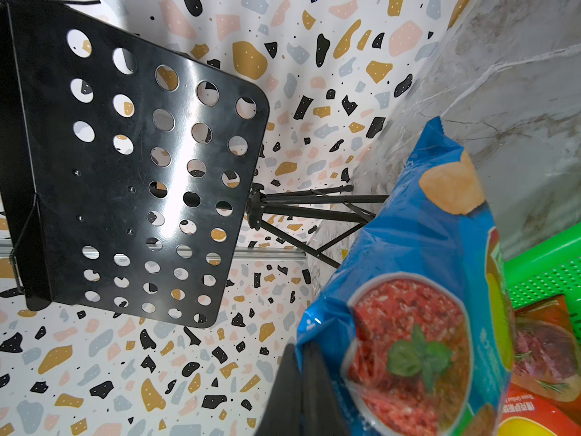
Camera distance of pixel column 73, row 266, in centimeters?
38.8 cm
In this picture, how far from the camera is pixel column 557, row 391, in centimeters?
21.7 cm
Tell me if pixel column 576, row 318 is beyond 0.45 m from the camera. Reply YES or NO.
NO
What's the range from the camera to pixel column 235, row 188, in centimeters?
33.2 cm
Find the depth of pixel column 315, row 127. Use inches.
22.4 in
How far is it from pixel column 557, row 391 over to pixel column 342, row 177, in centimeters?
56.0 cm
